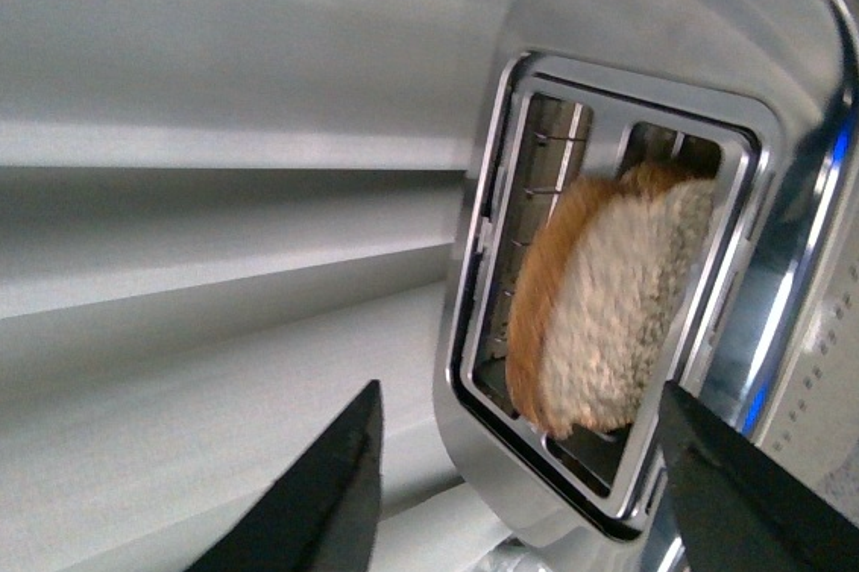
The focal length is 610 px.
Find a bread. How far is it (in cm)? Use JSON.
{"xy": [609, 301], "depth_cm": 20.3}
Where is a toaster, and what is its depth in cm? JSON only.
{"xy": [792, 191], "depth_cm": 16.8}
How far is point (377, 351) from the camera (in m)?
0.345
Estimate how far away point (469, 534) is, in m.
0.485
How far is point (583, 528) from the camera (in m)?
0.241
